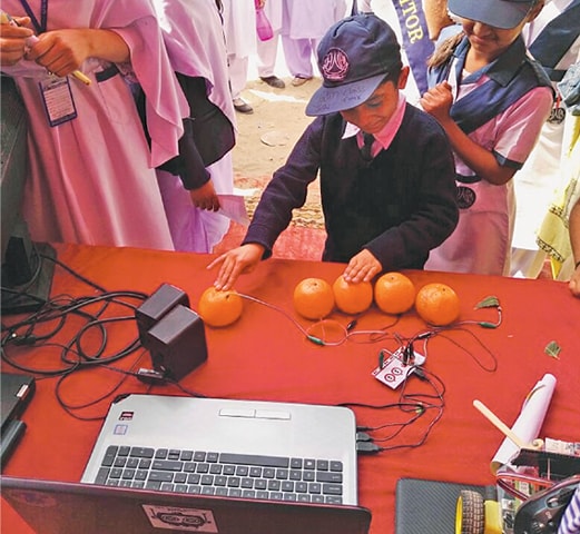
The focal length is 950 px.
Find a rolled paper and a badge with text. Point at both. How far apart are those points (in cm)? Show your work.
Rolled paper: pixel (527, 422), depth ≈ 147.0 cm
Badge with text: pixel (58, 100), depth ≈ 179.9 cm
Difference across the image ≈ 97.6 cm
Depth difference = 179.9 − 147.0 = 32.9 cm
Distance = √(difference across the image² + depth difference²) = √(97.6² + 32.9²) = 103.0 cm
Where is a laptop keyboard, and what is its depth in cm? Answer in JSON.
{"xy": [224, 474], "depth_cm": 141.7}
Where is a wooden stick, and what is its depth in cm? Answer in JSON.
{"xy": [499, 424], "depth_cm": 138.4}
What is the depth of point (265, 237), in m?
1.78
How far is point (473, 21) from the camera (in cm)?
186.4
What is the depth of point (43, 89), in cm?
176.6
